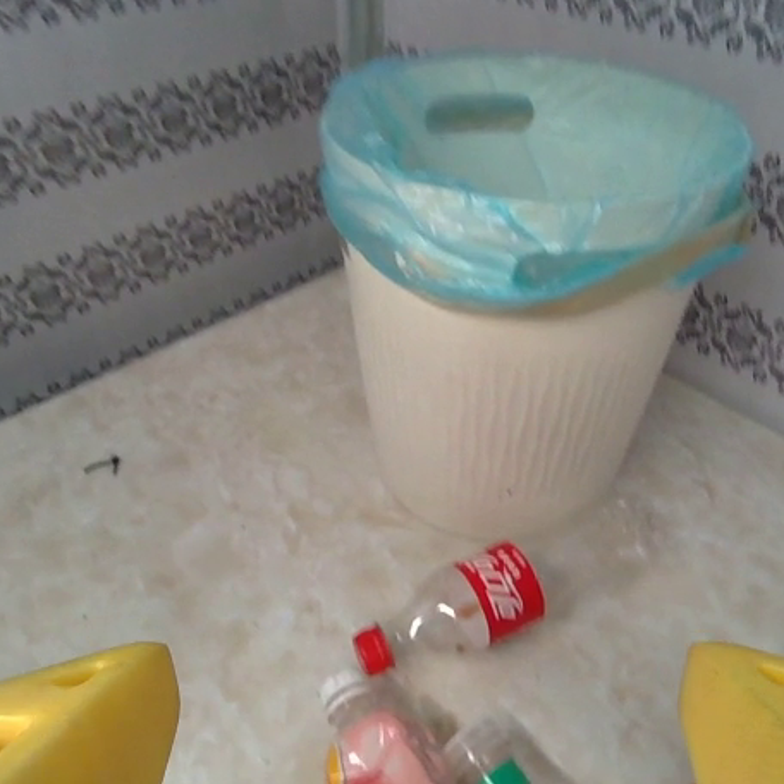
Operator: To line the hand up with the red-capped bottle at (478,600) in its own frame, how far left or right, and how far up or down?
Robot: right by 35 mm, down by 228 mm
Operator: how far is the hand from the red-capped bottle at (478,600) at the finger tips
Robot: approximately 363 mm
